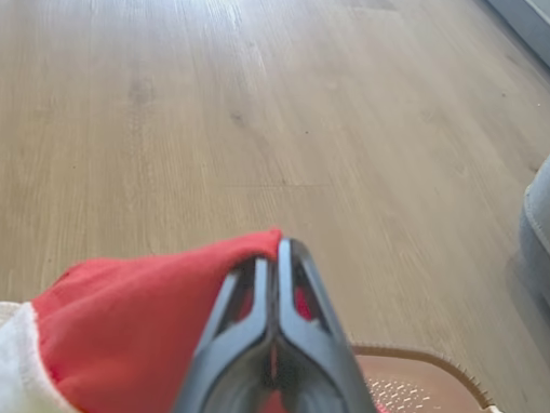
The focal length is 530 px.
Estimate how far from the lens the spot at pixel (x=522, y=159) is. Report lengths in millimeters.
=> 980 millimeters
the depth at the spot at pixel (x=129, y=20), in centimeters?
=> 103.5 centimeters
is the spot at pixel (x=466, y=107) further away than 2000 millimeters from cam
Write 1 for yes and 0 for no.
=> 0
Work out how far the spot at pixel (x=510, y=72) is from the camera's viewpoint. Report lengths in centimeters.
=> 120.0 centimeters
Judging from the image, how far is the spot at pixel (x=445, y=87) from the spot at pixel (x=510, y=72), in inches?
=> 8.7 inches
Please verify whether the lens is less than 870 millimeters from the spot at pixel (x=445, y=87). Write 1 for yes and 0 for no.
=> 0
